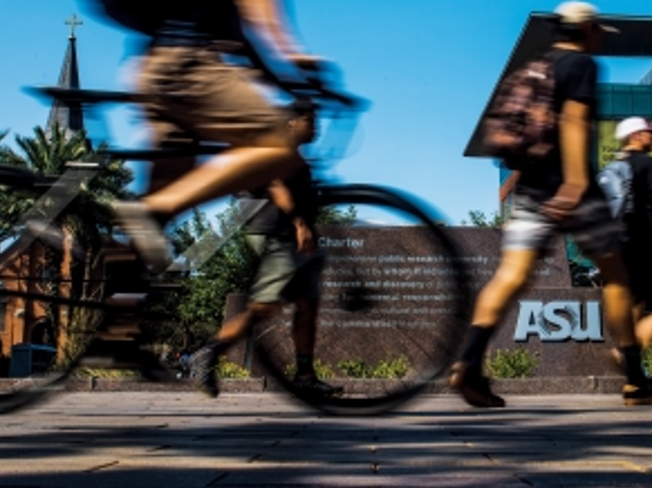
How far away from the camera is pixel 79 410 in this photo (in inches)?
299

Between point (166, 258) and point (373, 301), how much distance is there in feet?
3.74

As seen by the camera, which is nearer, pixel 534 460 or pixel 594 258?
pixel 534 460

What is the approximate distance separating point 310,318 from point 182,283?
557mm

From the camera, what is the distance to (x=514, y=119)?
157 inches

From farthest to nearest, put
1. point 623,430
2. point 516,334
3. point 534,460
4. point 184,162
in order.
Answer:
point 516,334 → point 623,430 → point 184,162 → point 534,460

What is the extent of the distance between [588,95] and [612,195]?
68.0 inches

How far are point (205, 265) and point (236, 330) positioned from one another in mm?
440

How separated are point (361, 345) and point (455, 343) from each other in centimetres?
1101

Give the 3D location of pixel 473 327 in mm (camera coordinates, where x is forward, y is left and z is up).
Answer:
(4183, -592, -338)

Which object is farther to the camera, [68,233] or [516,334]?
[516,334]

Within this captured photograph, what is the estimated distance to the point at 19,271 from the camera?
491 cm

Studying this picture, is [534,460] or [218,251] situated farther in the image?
[218,251]

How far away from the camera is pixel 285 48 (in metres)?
3.67

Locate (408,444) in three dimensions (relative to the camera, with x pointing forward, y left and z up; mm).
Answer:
(4213, -333, -799)

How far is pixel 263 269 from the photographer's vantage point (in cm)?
433

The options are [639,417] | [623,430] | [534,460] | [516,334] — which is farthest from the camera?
[516,334]

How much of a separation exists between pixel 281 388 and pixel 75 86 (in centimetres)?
164

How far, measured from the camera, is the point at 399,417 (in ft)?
21.7

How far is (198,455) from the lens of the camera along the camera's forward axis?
145 inches

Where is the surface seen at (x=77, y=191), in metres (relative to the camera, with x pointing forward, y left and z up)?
(4.69, 1.07, 0.23)

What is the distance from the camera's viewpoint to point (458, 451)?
3.85 m

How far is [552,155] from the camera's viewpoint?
405cm
